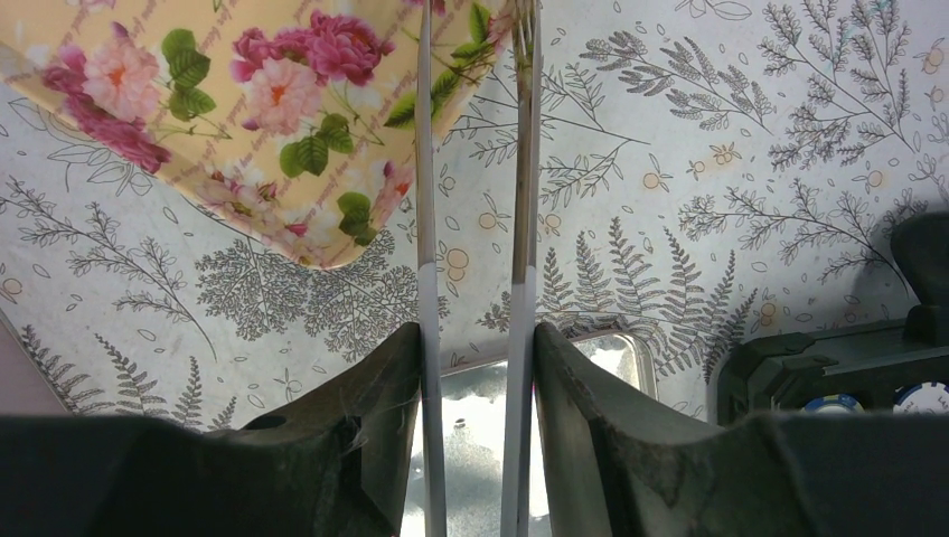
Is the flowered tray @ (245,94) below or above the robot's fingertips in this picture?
The flowered tray @ (245,94) appears above the robot's fingertips in the picture.
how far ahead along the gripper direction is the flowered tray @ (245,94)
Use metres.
Close to 0.12 m.
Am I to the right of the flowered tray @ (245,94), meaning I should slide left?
yes
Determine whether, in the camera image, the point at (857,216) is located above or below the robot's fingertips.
The point at (857,216) appears above the robot's fingertips in the camera image.
